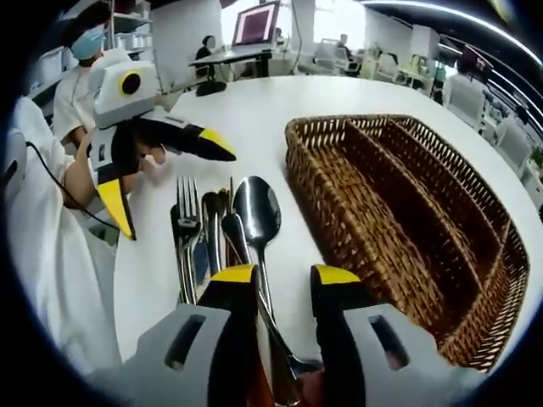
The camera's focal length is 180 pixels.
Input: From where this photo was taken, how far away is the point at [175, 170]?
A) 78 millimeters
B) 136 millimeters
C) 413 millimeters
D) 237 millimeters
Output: D) 237 millimeters
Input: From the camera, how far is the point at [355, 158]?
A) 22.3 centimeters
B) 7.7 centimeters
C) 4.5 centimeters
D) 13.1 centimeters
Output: A) 22.3 centimeters
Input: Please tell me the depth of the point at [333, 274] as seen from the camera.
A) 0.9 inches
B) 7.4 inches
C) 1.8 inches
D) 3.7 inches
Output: D) 3.7 inches
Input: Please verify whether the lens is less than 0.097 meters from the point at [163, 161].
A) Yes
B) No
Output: B) No
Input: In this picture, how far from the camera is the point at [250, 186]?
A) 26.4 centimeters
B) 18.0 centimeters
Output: B) 18.0 centimeters
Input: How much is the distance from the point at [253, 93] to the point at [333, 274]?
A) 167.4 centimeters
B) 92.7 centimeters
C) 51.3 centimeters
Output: C) 51.3 centimeters
